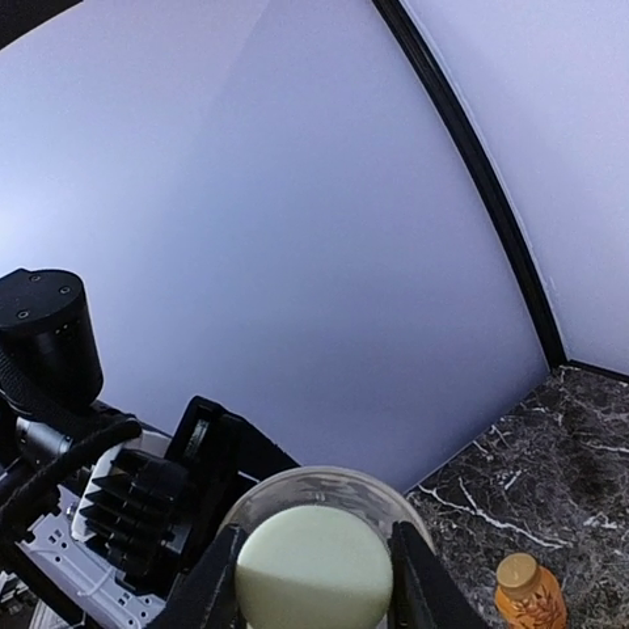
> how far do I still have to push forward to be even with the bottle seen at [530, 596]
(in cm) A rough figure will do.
Approximately 12 cm.
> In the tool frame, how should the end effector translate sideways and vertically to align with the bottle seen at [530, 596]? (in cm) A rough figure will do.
The gripper should go 19 cm right and 28 cm down.
